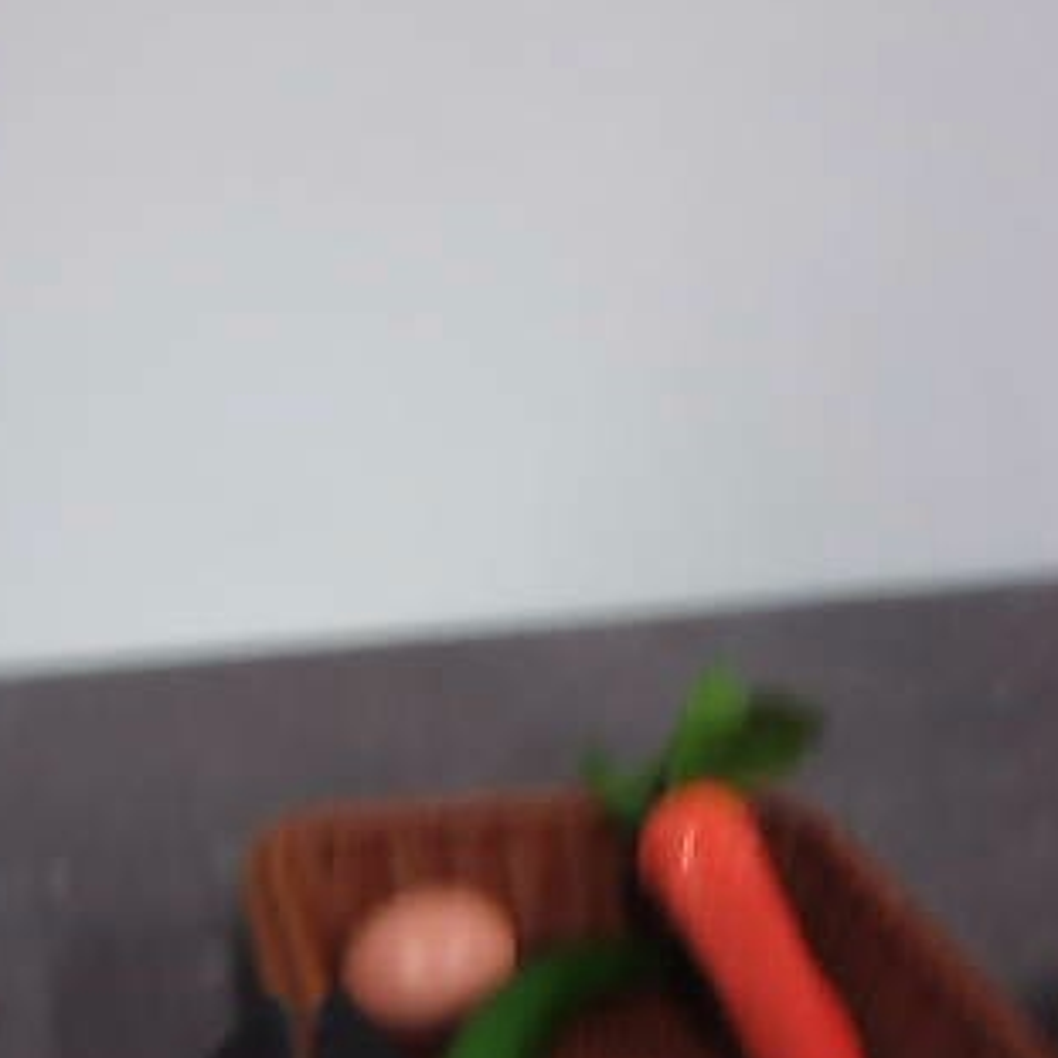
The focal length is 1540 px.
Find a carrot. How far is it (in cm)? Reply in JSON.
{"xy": [699, 852], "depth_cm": 48.2}
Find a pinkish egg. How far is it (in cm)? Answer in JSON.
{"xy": [433, 947], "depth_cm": 47.4}
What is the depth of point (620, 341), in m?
0.79
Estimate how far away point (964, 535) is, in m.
0.88
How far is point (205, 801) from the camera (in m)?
0.66
